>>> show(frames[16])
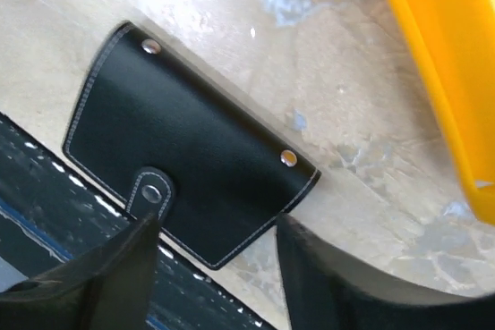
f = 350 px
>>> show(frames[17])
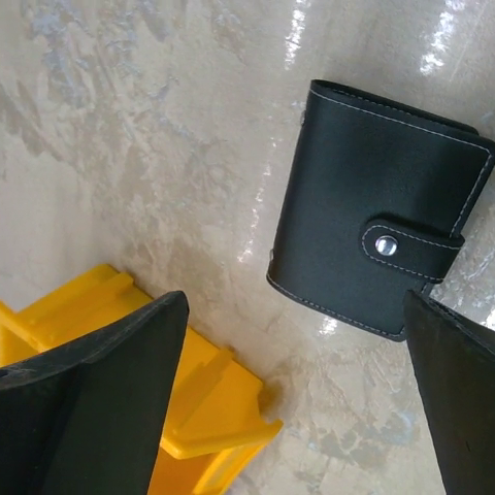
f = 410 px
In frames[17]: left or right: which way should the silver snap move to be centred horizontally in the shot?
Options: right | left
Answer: left
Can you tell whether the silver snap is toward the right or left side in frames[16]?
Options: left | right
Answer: left
